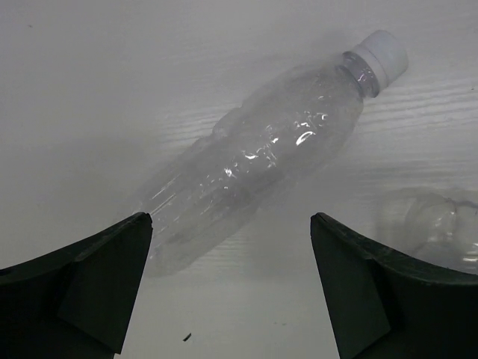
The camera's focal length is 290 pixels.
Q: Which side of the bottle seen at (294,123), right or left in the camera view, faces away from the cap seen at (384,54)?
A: Left
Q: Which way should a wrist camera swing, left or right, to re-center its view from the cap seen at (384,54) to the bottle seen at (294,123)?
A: Left
